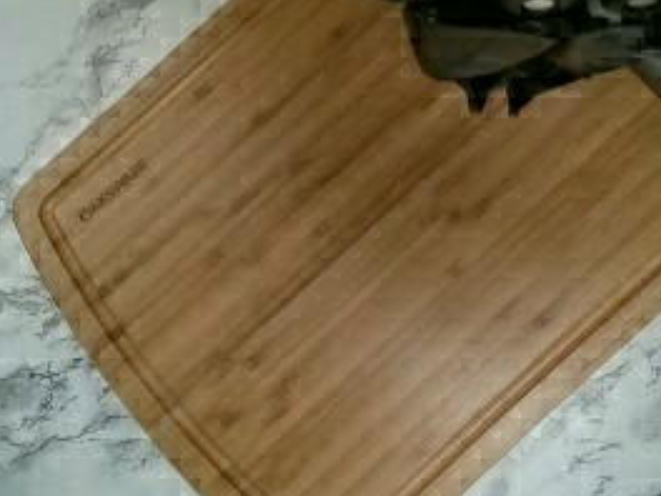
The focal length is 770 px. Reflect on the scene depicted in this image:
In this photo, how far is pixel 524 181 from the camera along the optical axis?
416 millimetres

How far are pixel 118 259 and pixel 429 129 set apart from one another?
19.0 centimetres

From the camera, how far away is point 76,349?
44.4cm

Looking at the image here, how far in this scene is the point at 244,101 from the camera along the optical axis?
44.4 centimetres

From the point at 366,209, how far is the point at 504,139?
0.085 meters

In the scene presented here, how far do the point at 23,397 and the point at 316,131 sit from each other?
0.223 m

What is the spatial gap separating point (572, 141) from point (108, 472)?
31.2 centimetres

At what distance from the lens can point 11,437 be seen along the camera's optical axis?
1.460 ft

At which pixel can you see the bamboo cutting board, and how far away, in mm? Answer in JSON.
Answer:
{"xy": [346, 286], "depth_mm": 423}

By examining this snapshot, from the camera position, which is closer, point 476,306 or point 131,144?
point 476,306

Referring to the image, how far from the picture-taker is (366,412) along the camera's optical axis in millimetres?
415

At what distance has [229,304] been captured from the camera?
1.414ft

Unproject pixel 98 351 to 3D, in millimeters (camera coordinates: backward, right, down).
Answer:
(-440, -129, 58)

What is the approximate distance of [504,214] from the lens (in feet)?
1.364

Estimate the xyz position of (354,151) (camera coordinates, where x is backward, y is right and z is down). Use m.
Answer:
(-0.431, 0.013, -0.054)

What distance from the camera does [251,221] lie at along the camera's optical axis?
43.4cm
